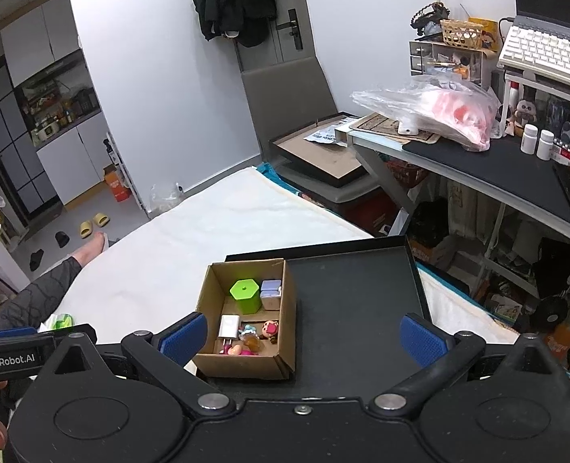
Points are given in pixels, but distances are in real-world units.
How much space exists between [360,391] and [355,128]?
515mm

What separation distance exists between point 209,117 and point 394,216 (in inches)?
51.00

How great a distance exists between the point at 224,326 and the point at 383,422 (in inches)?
20.04

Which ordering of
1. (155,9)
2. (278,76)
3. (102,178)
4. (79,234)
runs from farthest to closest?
(102,178), (79,234), (155,9), (278,76)

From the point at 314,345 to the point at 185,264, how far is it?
15.78 inches

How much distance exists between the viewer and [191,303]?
0.62 metres

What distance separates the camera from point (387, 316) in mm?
497

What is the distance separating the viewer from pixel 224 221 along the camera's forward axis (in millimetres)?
838

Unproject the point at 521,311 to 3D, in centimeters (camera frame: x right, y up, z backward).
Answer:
(65.0, -21.7, -61.7)

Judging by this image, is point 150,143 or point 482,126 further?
point 150,143

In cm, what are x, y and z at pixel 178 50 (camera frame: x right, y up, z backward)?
(-63.5, 105.4, -144.1)

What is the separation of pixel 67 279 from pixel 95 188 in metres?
2.13

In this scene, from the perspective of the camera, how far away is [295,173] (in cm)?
102.4

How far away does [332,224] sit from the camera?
2.346 ft

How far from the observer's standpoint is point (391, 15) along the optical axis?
74.7 cm

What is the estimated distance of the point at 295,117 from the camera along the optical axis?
1130 millimetres

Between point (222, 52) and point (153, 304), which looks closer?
point (153, 304)

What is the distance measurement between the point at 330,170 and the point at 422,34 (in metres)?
0.51

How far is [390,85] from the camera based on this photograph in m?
0.93

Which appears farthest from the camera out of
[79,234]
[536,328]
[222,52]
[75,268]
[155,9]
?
[79,234]

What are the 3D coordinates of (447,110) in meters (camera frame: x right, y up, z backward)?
(0.309, 0.238, -0.487)

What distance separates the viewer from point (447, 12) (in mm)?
561

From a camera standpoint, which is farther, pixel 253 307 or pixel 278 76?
pixel 278 76
